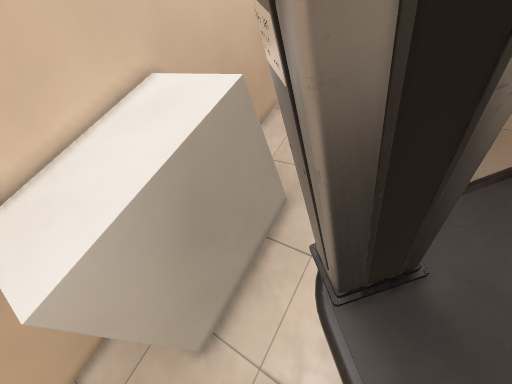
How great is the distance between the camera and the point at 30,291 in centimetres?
30.7

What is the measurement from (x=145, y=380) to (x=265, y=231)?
0.50 metres

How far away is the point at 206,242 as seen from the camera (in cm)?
52.1

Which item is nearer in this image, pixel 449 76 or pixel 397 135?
pixel 449 76

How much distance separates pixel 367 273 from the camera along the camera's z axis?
0.976ft

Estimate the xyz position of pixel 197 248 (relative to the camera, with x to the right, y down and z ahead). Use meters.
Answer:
(-0.121, 0.117, 0.501)

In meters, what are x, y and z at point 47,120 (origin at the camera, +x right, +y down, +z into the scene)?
(-0.417, -0.143, 0.484)

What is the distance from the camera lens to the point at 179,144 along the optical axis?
39.9 centimetres

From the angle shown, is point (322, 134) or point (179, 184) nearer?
point (322, 134)

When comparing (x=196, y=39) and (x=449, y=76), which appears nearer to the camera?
(x=449, y=76)

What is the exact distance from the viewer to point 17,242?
1.233ft

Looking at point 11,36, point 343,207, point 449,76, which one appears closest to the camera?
point 449,76

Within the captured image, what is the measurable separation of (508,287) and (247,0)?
101.1cm

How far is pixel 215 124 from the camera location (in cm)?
45.2

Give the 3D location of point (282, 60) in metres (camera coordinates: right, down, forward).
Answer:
(0.012, -0.058, 0.107)

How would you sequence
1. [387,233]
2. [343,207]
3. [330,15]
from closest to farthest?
[330,15] → [343,207] → [387,233]

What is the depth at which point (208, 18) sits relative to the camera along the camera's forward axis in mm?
730

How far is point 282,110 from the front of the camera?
162 mm

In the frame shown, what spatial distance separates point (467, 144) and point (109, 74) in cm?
66.0

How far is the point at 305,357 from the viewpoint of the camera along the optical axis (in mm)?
552

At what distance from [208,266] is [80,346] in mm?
468

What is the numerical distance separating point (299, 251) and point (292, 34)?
2.188 feet

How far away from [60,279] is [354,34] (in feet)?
1.28
